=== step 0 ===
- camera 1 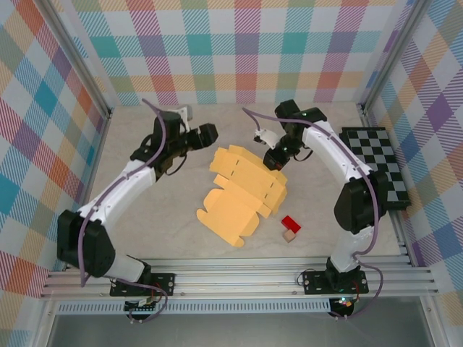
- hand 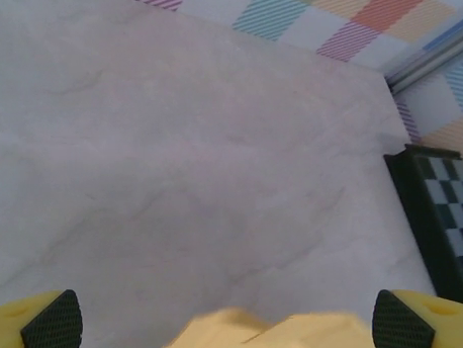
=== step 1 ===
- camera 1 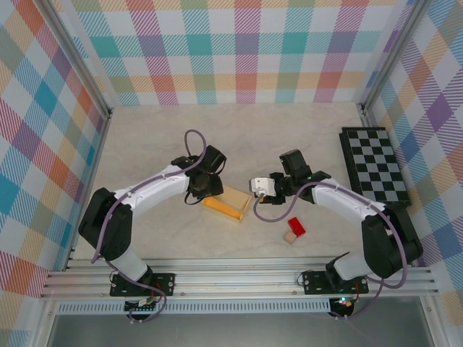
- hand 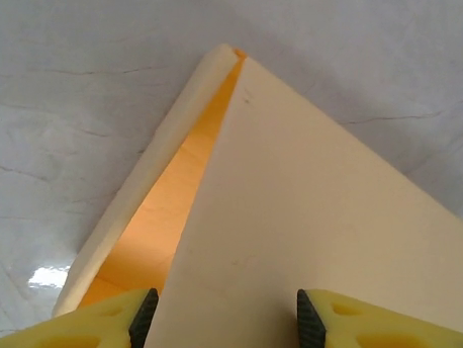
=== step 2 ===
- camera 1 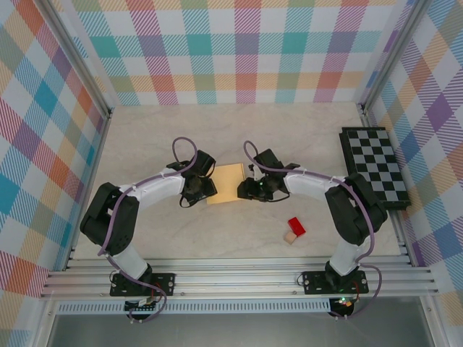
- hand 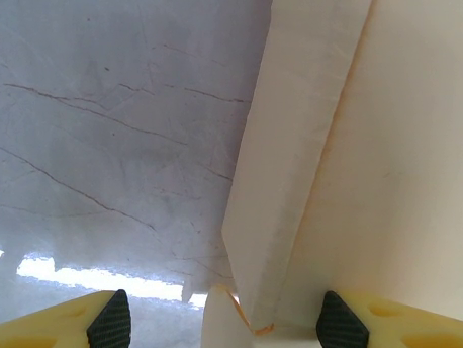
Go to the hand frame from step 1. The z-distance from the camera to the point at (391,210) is 12.9 cm.
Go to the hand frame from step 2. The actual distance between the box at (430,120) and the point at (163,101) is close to 6.7 cm.
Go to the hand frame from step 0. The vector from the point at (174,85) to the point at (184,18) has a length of 11.5 cm.
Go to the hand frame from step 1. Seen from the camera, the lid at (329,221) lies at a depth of 11.2 cm.
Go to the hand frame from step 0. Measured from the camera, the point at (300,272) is 44.7 cm away.
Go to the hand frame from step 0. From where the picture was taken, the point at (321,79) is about 63.9 cm away.
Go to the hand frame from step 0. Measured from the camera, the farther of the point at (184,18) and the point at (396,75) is the point at (396,75).
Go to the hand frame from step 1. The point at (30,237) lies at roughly 15.7 cm from the camera.
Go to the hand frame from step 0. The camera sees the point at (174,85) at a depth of 45.2 cm.
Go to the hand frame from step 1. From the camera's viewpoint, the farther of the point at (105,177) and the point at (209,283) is the point at (105,177).
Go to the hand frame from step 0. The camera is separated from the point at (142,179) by 38.1 cm.
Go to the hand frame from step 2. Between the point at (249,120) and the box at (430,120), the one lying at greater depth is the point at (249,120).
